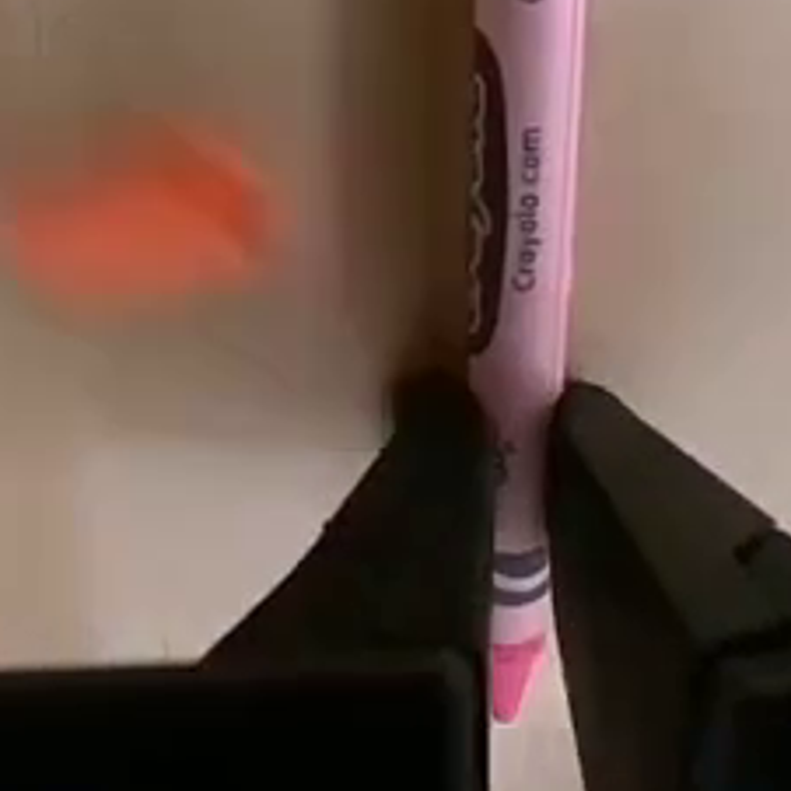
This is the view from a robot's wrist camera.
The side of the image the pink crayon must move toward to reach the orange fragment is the left.
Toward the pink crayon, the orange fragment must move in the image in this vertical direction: up.
